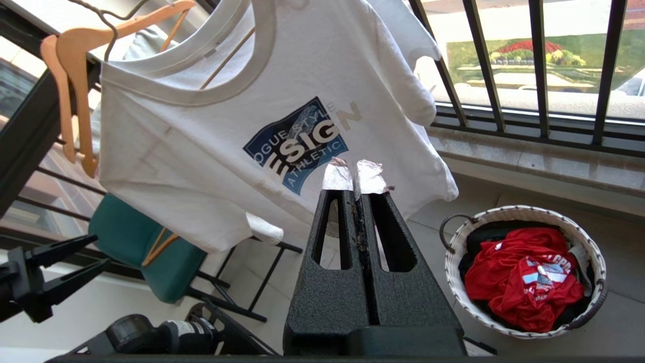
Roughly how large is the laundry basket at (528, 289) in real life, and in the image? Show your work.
Actual size ≈ 35.3 cm
Edges: (515, 205), (536, 338)
Apparent size = √((536 − 515)² + (338 − 205)²) = 135 px
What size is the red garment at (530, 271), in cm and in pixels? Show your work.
Actual size ≈ 28.5 cm
Edges: (501, 317), (557, 230)
Apparent size = √((557 − 501)² + (317 − 230)²) = 103 px
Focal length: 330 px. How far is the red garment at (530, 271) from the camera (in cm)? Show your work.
Distance = focal length × actual size ÷ apparent size = 330 × 28.5 ÷ 103 = 91.3 cm
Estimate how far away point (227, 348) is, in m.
0.610
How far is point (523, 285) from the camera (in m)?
0.832
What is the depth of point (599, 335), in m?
0.947
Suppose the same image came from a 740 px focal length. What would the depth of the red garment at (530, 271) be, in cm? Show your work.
Distance = focal length × actual size ÷ apparent size = 740 × 28.5 ÷ 103 = 204.8 cm
